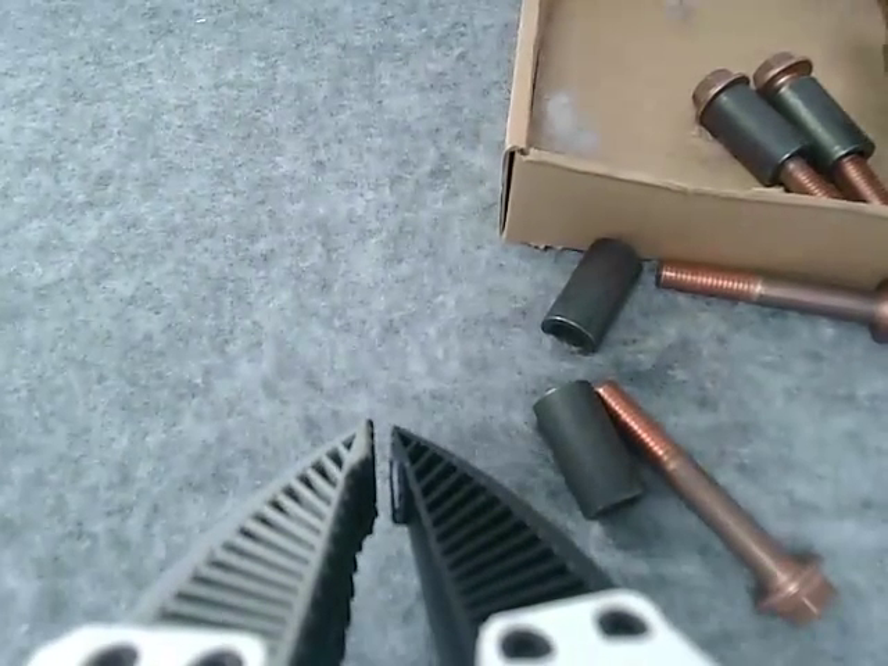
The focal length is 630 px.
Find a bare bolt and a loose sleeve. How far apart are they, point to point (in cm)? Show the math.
Bare bolt: at (763, 289), depth ≈ 18.4 cm
Loose sleeve: at (593, 294), depth ≈ 17.6 cm
Gap across the image ≈ 5.2 cm
Depth gap = 18.4 − 17.6 = 0.8 cm
Distance = √(gap across the image² + depth gap²) = √(5.2² + 0.8²) = 5.3 cm
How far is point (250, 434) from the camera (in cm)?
17.7
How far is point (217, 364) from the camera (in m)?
0.19
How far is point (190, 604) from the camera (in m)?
0.08
